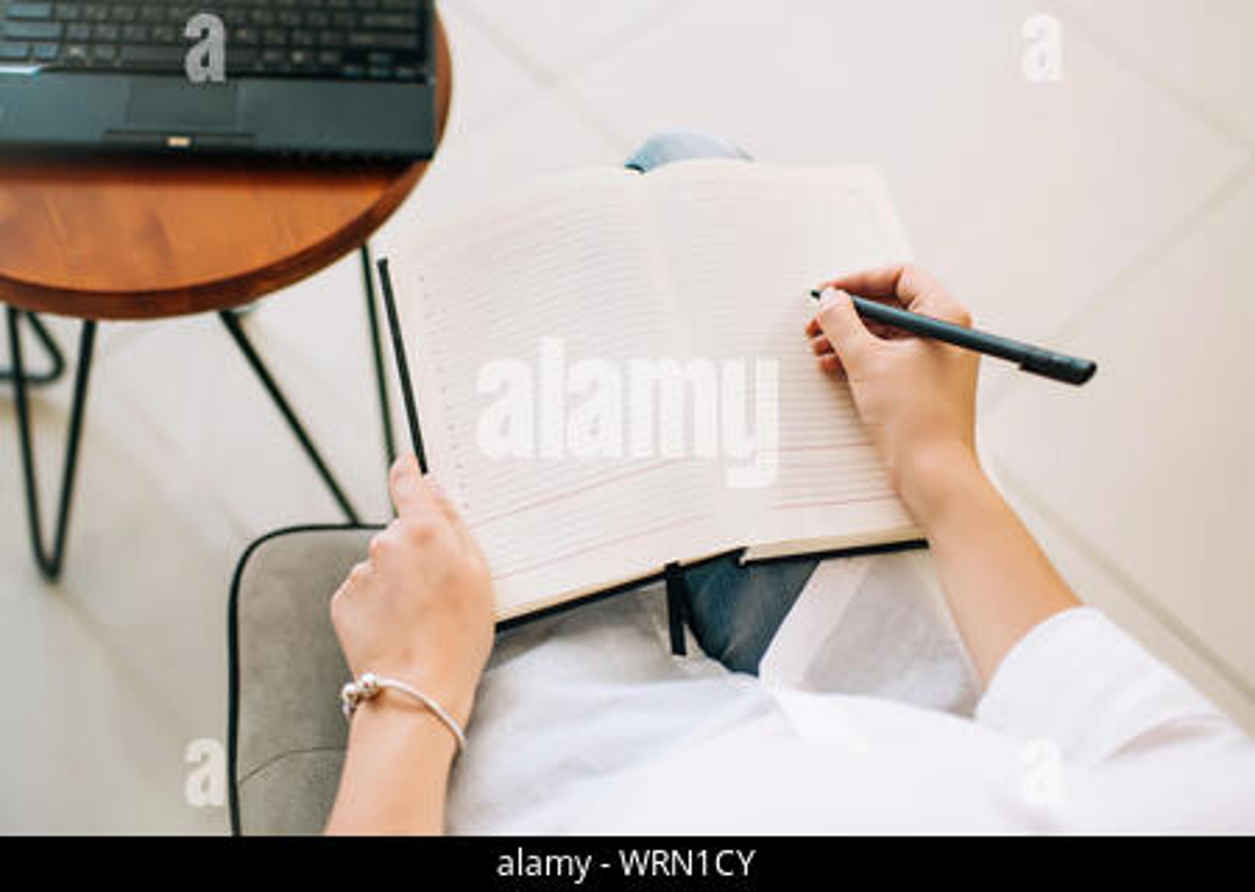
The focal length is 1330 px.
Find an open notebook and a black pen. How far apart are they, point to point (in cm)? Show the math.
Open notebook: pixel (595, 352), depth ≈ 65.8 cm
Black pen: pixel (980, 341), depth ≈ 65.3 cm
Offset across the image ≈ 18.9 cm
Depth offset = 65.8 - 65.3 = 0.5 cm
Total distance = √(offset across the image² + depth offset²) = √(18.9² + 0.5²) = 18.9 cm
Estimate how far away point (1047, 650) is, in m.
0.579
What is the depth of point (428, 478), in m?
0.642
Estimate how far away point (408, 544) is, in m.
0.621
